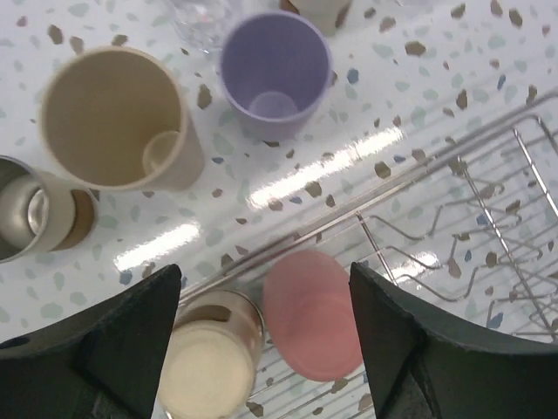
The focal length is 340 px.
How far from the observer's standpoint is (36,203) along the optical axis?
0.319 meters

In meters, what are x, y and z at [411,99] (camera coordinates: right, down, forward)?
(0.127, -0.113, 0.339)

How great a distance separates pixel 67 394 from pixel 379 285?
0.088 m

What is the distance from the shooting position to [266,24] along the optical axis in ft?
0.772

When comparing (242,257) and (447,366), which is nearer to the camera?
(447,366)

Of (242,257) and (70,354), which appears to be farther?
(242,257)

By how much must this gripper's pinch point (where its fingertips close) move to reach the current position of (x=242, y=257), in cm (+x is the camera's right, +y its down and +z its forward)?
(-3.2, 1.8, 17.7)

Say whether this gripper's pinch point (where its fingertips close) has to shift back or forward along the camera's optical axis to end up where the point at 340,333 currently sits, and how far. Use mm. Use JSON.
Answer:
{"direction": "forward", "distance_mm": 42}

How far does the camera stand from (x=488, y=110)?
0.342 meters

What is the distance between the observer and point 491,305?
13.10 inches

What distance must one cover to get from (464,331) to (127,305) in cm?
8.8

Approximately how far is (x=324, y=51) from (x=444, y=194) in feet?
0.630

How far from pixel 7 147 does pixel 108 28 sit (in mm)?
150

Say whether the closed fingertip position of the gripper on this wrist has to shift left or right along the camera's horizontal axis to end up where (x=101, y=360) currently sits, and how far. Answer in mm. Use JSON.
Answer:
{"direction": "left", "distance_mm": 36}

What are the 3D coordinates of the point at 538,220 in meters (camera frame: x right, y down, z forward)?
(0.256, 0.008, 0.339)

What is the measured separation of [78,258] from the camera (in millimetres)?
318

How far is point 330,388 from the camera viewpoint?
32.2cm

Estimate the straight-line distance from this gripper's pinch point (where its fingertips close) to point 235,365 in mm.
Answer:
95

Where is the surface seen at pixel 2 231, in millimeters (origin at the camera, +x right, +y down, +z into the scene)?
(-240, 17, 285)

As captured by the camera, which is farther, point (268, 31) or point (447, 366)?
point (268, 31)

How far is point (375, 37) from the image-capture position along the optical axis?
341 millimetres

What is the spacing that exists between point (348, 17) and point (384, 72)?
0.220ft

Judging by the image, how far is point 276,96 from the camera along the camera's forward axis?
1.087ft

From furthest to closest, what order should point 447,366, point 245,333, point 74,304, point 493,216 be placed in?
point 493,216 → point 74,304 → point 245,333 → point 447,366

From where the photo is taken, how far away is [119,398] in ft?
0.295

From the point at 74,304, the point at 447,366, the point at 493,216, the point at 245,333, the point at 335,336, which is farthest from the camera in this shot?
the point at 493,216

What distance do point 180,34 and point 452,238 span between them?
0.336 m
